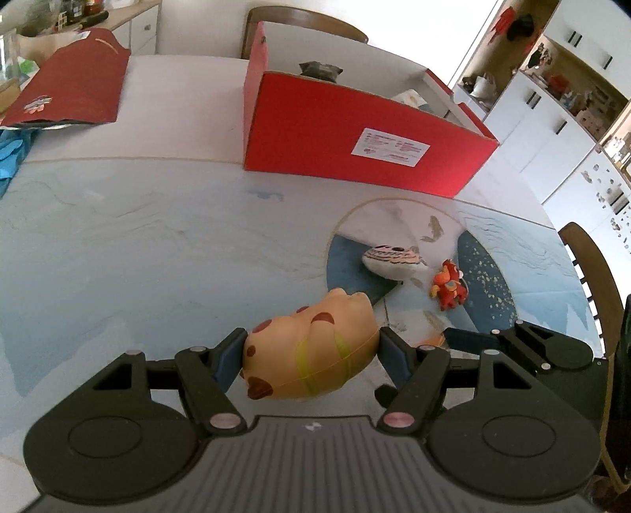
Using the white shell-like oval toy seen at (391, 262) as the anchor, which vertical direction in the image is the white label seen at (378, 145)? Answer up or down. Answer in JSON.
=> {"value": "up"}
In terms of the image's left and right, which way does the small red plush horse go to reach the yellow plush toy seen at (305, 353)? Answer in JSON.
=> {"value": "left"}
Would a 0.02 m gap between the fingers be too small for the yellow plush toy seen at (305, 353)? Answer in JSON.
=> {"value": true}
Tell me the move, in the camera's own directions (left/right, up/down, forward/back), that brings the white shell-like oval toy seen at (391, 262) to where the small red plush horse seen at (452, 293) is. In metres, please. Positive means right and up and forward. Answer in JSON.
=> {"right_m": 0.069, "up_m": -0.028, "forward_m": 0.028}
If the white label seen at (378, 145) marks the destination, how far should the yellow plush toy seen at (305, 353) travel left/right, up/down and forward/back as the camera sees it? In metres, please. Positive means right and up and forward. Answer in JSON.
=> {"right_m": 0.067, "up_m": 0.156, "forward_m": 0.144}
